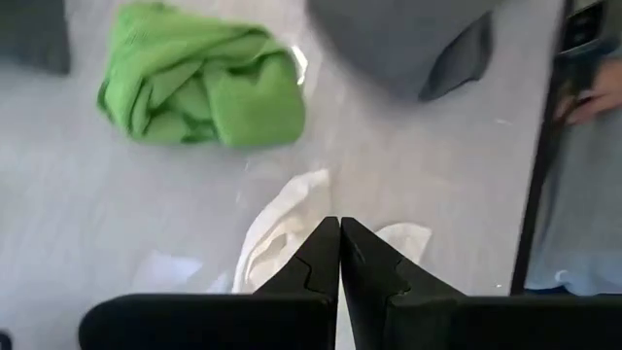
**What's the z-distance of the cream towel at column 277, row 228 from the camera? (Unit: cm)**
~29.3 cm

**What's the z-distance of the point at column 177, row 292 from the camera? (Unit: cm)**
~27.7 cm

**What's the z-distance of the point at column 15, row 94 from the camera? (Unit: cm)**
~25.9 cm

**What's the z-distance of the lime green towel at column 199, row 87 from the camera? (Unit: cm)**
~24.2 cm

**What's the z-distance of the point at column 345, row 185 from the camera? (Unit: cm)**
~30.4 cm

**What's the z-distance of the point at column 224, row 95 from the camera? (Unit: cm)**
~24.0 cm

